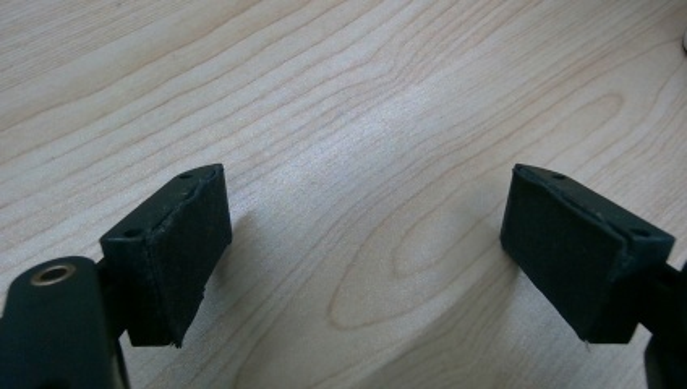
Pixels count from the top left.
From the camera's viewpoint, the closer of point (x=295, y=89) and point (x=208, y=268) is point (x=208, y=268).
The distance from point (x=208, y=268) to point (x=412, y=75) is 9.4 centimetres.
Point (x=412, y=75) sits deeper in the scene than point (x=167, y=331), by 6.0 centimetres.
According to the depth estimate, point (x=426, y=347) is 9.0 centimetres from the camera.
